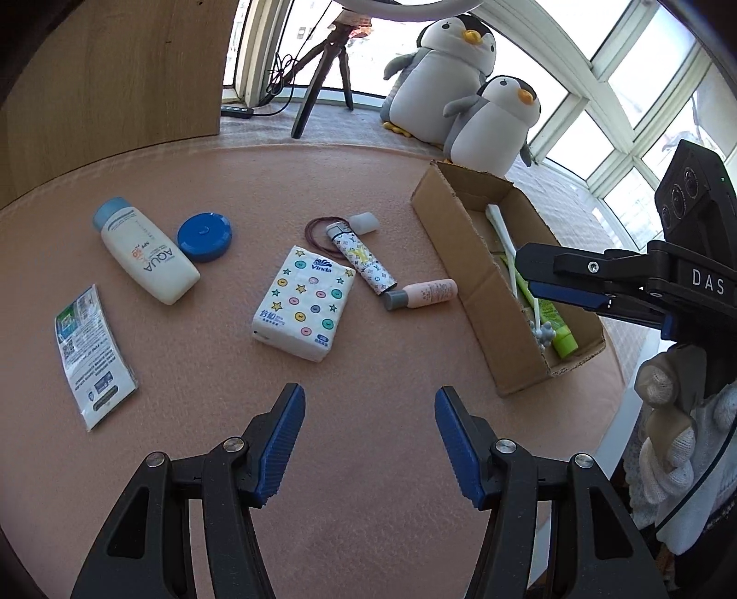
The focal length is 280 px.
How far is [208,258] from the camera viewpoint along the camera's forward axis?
0.661 ft

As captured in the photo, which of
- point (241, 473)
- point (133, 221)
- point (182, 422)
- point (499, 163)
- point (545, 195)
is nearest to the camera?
point (241, 473)

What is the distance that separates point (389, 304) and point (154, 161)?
13.26 inches

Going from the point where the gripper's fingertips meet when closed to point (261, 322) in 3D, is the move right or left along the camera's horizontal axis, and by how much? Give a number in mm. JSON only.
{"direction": "left", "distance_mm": 69}

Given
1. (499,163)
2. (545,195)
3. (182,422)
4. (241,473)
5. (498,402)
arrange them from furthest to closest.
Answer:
(545,195) → (499,163) → (498,402) → (182,422) → (241,473)

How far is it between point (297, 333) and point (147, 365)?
11.5 centimetres

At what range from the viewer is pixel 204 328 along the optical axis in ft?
0.592

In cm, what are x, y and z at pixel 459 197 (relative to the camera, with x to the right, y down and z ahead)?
(12.0, -15.6, 34.4)

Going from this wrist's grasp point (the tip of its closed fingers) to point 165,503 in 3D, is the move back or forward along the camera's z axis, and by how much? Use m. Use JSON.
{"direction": "back", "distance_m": 0.085}

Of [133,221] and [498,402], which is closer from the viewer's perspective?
[133,221]

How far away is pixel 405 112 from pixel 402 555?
23.29 inches

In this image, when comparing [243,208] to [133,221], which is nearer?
[133,221]

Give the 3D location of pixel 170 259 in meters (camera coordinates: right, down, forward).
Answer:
(-0.148, -0.041, 0.170)

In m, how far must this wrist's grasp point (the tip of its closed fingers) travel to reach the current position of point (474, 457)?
0.067

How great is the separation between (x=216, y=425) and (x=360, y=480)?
102 mm

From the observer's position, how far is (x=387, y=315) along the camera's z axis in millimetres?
238

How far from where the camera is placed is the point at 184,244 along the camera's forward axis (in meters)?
0.190

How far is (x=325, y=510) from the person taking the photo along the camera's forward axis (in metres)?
0.150

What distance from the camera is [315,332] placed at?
0.587 ft

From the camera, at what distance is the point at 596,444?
0.254m

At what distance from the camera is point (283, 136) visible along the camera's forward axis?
32.8 cm

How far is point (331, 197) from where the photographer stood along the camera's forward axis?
0.946ft

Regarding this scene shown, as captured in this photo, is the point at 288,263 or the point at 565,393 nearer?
the point at 288,263

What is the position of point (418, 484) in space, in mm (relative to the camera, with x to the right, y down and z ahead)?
(35, 123, 177)

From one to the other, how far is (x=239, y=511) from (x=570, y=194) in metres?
1.144

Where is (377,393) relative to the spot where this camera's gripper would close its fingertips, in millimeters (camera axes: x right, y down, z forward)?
(5, 23, 72)

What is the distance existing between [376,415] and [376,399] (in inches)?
0.46
